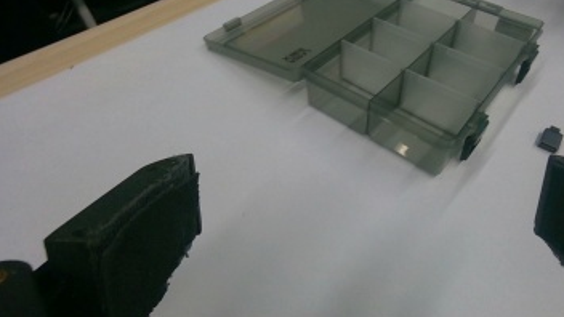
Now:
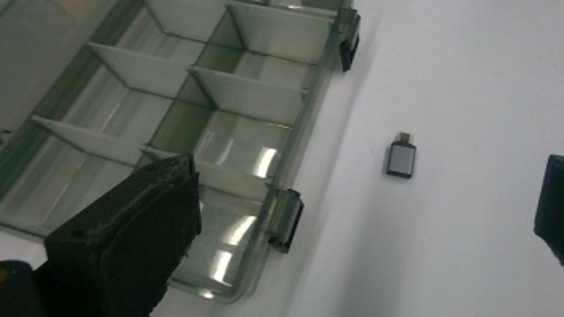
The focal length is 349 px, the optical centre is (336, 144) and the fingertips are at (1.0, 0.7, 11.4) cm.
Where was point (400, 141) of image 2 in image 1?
[552, 129]
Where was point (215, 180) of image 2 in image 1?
[429, 103]
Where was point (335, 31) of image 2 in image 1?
[523, 52]
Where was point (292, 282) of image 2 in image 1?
[463, 180]
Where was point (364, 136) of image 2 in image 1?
[523, 123]
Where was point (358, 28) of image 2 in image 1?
[536, 57]
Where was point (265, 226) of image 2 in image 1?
[472, 123]
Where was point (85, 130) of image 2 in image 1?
[369, 52]
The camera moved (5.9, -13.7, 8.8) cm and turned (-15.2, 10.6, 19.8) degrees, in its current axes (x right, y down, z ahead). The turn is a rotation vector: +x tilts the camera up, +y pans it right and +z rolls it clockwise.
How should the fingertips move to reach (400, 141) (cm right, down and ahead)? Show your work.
In image 1: (552, 129)
Lens distortion: small
Corrected for the turn = (552, 129) rotated by (15.2, -10.6, -19.8) degrees = (451, -22)
Disparity in y = -22 - 141 = -163 px
Pixels from centre = -22 - 144 = -166 px
Depth = (focal length · move down - pixels from centre · move ahead) / disparity = (349 · (-13.7) - (-166) · 8.8) / (-163) = (-4781.3 - (-1460.8)) / (-163) = -3320.5 / (-163) = 20.4 cm
Right of the camera = (x - centre x) · depth / focal length = (400 - 336) · 20.4 / 349 = 3.7 cm
Down from the camera = (y - centre y) · depth / focal length = (141 - 144) · 20.4 / 349 = -0.2 cm
Offset = (right, down, depth) - fingertips = (3.7, -0.2, 20.4) - (1.0, 0.7, 11.4) = (2.7, -0.9, 9.0) cm
Is that point where the fingertips would close? no
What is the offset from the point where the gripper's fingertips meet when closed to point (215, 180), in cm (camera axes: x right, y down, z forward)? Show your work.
In image 1: (429, 103)
Lens distortion: small
Corrected for the turn = (429, 103) rotated by (15.2, -10.6, -19.8) degrees = (331, -12)
Disparity in y = -12 - 180 = -192 px
Pixels from centre = -12 - 144 = -156 px
Depth = (focal length · move down - pixels from centre · move ahead) / disparity = (349 · (-13.7) - (-156) · 8.8) / (-192) = (-4781.3 - (-1372.8)) / (-192) = -3408.5 / (-192) = 17.8 cm
Right of the camera = (x - centre x) · depth / focal length = (215 - 336) · 17.8 / 349 = -6.2 cm
Down from the camera = (y - centre y) · depth / focal length = (180 - 144) · 17.8 / 349 = 1.8 cm
Offset = (right, down, depth) - fingertips = (-6.2, 1.8, 17.8) - (1.0, 0.7, 11.4) = (-7.2, 1.1, 6.4) cm
Is that point where the fingertips would close? no
